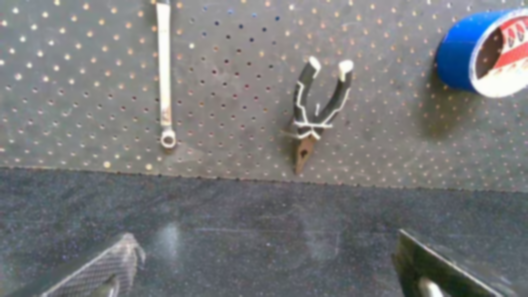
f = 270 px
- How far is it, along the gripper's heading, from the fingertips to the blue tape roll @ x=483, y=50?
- 26.2 cm
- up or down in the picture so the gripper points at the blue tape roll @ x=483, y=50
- up
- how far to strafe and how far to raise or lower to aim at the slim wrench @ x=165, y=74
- 11.8 cm to the left, then 1.6 cm up
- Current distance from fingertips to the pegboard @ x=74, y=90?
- 30.6 cm
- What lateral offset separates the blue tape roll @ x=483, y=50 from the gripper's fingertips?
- 23.7 cm to the right
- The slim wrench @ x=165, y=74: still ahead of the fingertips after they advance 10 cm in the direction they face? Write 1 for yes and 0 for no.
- 1
